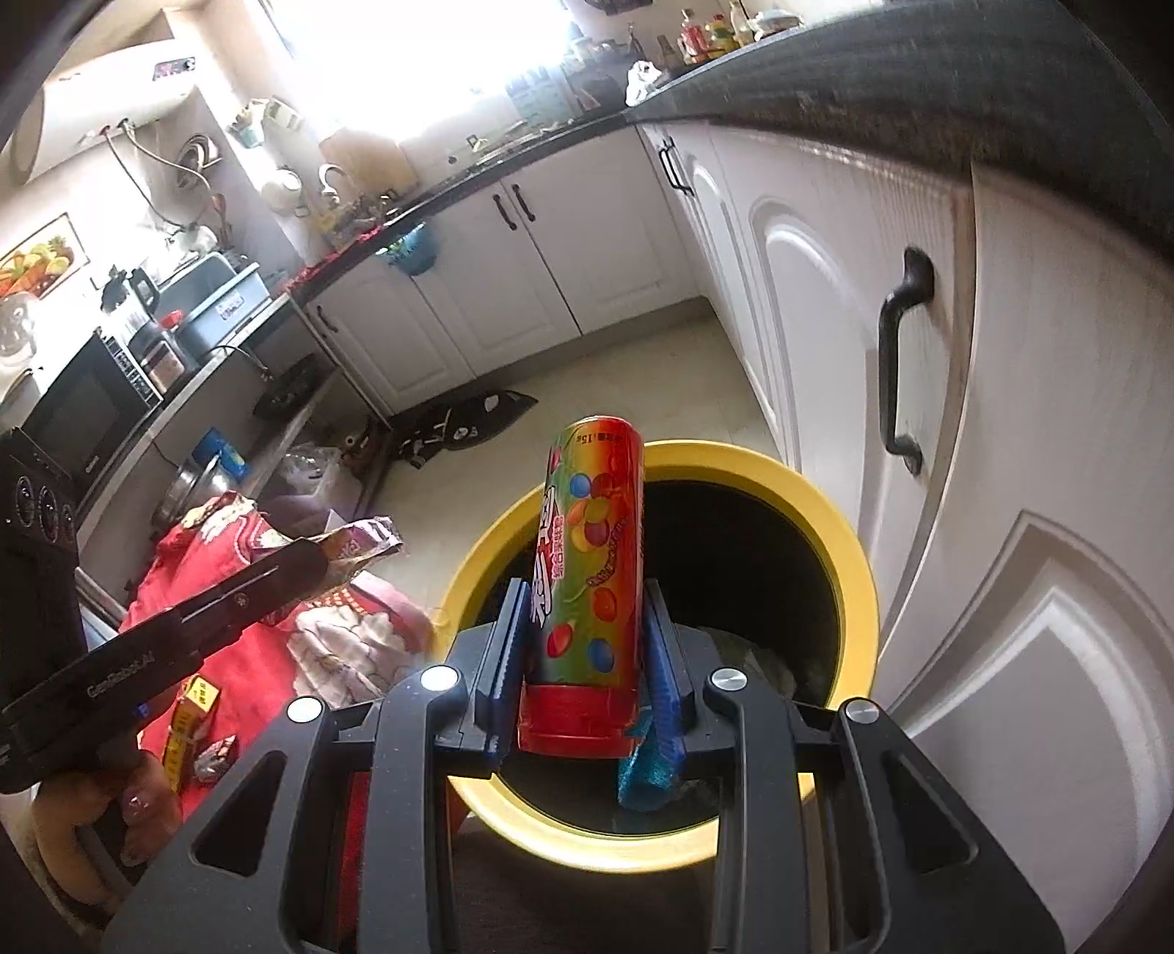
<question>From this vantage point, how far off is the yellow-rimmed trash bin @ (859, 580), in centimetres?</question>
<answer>19.1 cm</answer>
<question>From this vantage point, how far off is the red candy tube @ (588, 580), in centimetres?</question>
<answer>10.3 cm</answer>
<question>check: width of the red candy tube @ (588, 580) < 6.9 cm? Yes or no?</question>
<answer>yes</answer>
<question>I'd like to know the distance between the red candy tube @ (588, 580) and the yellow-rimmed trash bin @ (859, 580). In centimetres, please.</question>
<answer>16.4 cm</answer>
